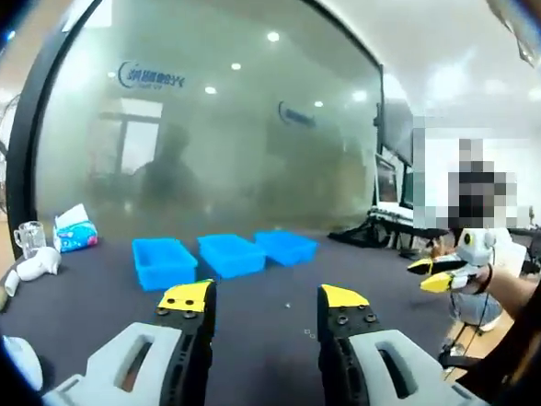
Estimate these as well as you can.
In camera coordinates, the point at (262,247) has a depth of 568 millimetres.
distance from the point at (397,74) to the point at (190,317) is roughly 2339 millimetres
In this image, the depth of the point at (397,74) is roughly 1372 millimetres.
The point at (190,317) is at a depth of 67 millimetres.
